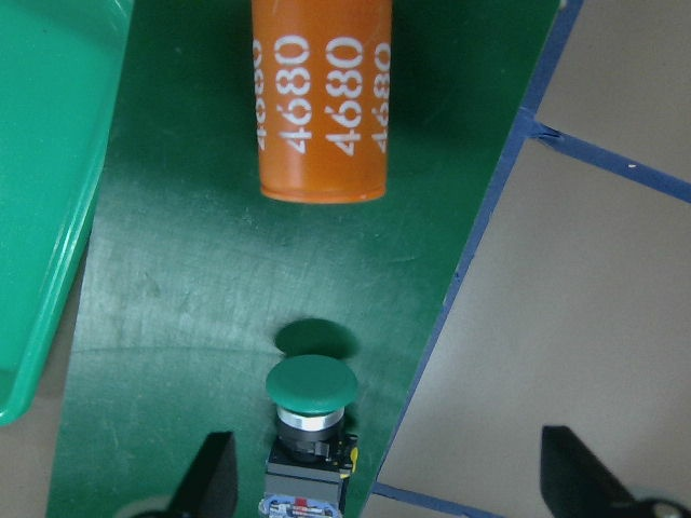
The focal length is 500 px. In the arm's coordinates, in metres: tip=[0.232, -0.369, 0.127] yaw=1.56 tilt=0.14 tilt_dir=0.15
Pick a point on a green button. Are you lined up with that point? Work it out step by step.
Green button: at (310, 383)
Where the gripper would land: (371, 353)
Gap right in the image: about -0.027 m
Gap up in the image: about -0.006 m
Image right, in the arm's axes = (cos(yaw), sin(yaw)) = (cos(1.56), sin(1.56)) = (0.011, 1.000)
Image up, in the arm's axes = (-sin(yaw), cos(yaw)) = (-1.000, 0.011)
Move = gap right * image right + gap up * image up = -0.027 * (0.011, 1.000) + (-0.006) * (-1.000, 0.011) = (0.006, -0.027) m
New position = tip + move = (0.232, -0.369) + (0.006, -0.027) = (0.238, -0.396) m
Distance to move = sqrt(0.006^2 + (-0.027)^2) = 0.028 m
Lined up (within 0.02 m)? 0.028 >= 0.02, so no
